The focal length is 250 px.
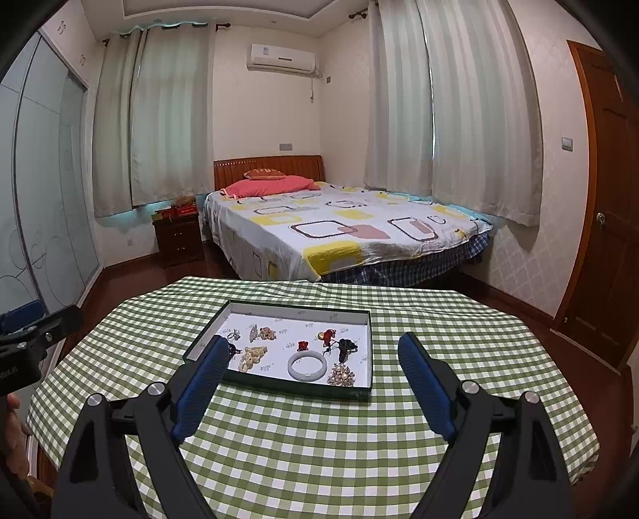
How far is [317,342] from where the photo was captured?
0.477 metres

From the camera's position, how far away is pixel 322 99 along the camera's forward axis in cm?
256.1

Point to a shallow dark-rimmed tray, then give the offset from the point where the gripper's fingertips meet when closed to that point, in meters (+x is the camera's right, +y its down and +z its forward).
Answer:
(280,386), offset (-0.051, 0.142, 0.227)

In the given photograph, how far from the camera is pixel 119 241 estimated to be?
6.604 feet

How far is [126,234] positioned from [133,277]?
20.53 inches

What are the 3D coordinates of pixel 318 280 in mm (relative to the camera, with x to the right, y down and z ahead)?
(21, 22, 756)

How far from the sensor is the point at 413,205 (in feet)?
5.339

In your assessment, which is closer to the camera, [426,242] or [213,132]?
[426,242]

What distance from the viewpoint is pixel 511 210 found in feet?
3.811

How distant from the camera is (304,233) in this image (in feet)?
3.022

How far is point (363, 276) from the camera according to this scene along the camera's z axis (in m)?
0.858

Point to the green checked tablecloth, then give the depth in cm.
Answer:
[319,447], 27.1 cm

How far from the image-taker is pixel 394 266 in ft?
3.116

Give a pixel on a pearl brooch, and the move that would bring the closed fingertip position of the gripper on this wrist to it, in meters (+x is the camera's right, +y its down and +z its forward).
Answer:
[341, 375], offset (0.049, 0.132, 0.250)

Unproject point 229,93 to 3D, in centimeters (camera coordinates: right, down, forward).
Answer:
(-91.7, -202.3, 208.3)

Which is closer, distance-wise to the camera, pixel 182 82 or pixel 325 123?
pixel 182 82

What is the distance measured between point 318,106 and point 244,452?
134.81 inches

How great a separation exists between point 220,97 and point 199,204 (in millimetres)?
1268

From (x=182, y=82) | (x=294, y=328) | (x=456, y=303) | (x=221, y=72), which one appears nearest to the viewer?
(x=294, y=328)

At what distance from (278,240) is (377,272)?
0.385 metres

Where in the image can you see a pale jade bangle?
[306,367]

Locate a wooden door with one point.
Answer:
(603, 223)
